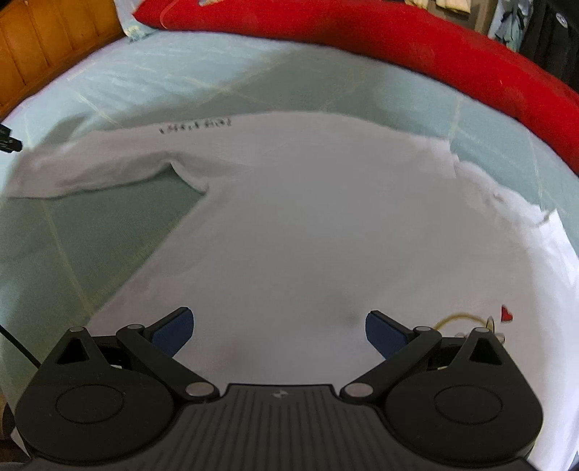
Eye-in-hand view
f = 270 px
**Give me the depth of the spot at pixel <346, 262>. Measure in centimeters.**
19.0 centimeters.

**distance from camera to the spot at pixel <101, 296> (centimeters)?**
Approximately 18.2 centimeters.

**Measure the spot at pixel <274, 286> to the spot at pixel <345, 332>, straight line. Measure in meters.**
About 0.057 meters.

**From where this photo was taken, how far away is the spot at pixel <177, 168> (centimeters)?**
The spot at pixel <177, 168> sits about 24.6 centimeters away.

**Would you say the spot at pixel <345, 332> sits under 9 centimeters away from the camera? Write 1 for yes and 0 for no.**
0

